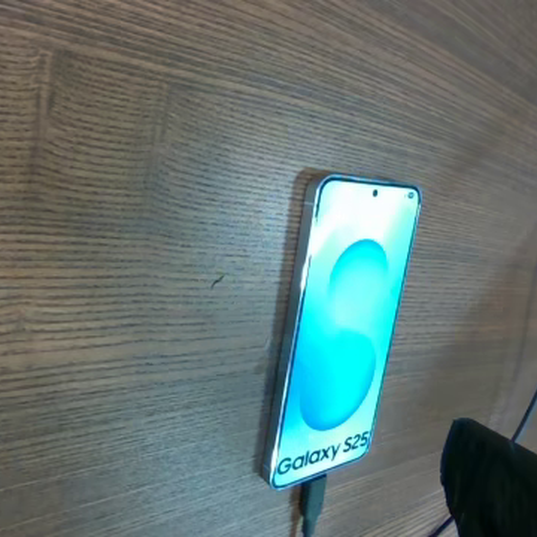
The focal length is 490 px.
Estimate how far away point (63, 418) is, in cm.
15.9
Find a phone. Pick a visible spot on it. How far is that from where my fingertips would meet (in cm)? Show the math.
Where the fingertips would meet: at (211, 441), depth ≈ 9.5 cm
Phone: at (360, 211), depth ≈ 20.7 cm
Forward = object depth − fingertip depth = 20.7 − 9.5 = 11.2 cm
Right of the fingertips ≈ 6.2 cm
Down from the fingertips ≈ -5.9 cm
Total distance = √(forward² + right² + down²) = √(11.2² + 6.2² + (-5.9)²) = 14.1 cm
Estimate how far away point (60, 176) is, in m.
0.14
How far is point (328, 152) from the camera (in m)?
0.20
